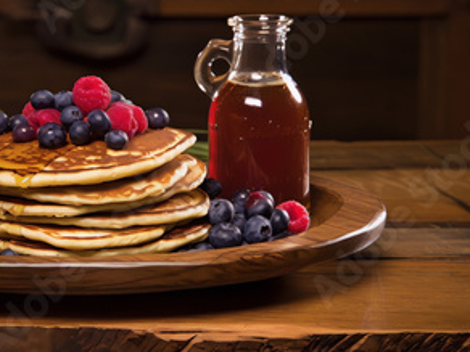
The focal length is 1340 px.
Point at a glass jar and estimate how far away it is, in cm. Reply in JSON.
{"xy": [256, 111], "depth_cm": 81.7}
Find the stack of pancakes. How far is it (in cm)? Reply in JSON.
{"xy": [78, 195], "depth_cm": 69.9}
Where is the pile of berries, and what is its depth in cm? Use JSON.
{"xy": [79, 118], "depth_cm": 75.7}
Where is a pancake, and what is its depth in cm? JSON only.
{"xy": [61, 159], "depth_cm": 71.9}
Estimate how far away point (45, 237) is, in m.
0.689
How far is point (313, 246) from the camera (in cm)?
67.6
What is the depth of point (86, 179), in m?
0.697
